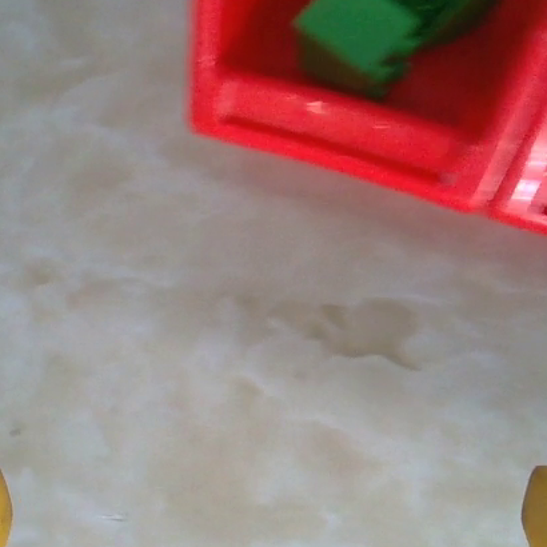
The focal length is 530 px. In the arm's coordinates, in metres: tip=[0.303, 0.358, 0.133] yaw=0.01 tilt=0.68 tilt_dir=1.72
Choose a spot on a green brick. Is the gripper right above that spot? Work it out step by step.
Green brick: pixel (358, 35)
Going straight down, the gripper lands at: (299, 448)
Gap right in the image ≈ 0.028 m
Gap up in the image ≈ 0.161 m
Image right, in the arm's axes = (cos(yaw), sin(yaw)) = (cos(0.01), sin(0.01)) = (1.000, 0.010)
Image up, in the arm's axes = (-sin(yaw), cos(yaw)) = (-0.010, 1.000)
Move = gap right * image right + gap up * image up = 0.028 * (1.000, 0.010) + 0.161 * (-0.010, 1.000) = (0.026, 0.161) m
Target = tip + move = (0.303, 0.358) + (0.026, 0.161) = (0.329, 0.519) m
Distance to move = sqrt(0.026^2 + 0.161^2) = 0.163 m
Lined up (within 0.02 m)? 0.163 >= 0.02, so no
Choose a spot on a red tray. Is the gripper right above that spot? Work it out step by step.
Red tray: pixel (464, 135)
Going straight down, the gripper lands at: (299, 448)
Gap right in the image ≈ 0.062 m
Gap up in the image ≈ 0.110 m
Image right, in the arm's axes = (cos(yaw), sin(yaw)) = (cos(0.01), sin(0.01)) = (1.000, 0.010)
Image up, in the arm's axes = (-sin(yaw), cos(yaw)) = (-0.010, 1.000)
Move = gap right * image right + gap up * image up = 0.062 * (1.000, 0.010) + 0.110 * (-0.010, 1.000) = (0.061, 0.111) m
Target = tip + move = (0.303, 0.358) + (0.061, 0.111) = (0.364, 0.469) m
Distance to move = sqrt(0.061^2 + 0.111^2) = 0.127 m
Lined up (within 0.02 m)? 0.127 >= 0.02, so no
